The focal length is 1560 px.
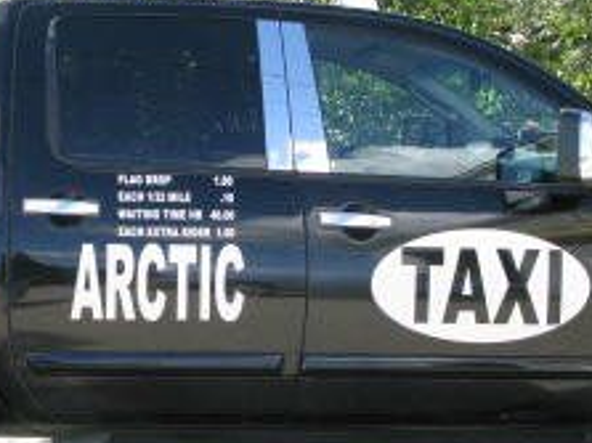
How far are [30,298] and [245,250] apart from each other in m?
0.72

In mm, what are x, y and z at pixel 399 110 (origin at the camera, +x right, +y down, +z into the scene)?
(351, -380, 5375)

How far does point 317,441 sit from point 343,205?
80 centimetres

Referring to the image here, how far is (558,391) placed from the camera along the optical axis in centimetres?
538

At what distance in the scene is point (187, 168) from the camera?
517cm

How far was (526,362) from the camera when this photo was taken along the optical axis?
5.31 metres

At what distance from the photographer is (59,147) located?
514cm

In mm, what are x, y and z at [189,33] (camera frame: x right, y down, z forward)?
(-364, -646, 5340)

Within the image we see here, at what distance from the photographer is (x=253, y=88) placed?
17.4 feet

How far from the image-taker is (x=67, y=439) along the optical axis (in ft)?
16.8

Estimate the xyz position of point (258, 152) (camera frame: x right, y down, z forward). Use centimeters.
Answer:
(-13, -23, 523)

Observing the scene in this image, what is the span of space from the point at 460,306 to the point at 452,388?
29 cm

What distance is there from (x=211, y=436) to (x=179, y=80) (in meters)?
1.21

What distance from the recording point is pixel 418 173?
530cm

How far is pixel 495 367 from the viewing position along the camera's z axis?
5.29 m

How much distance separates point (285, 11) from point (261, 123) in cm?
43

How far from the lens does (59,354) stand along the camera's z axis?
506 centimetres

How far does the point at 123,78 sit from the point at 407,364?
1358mm
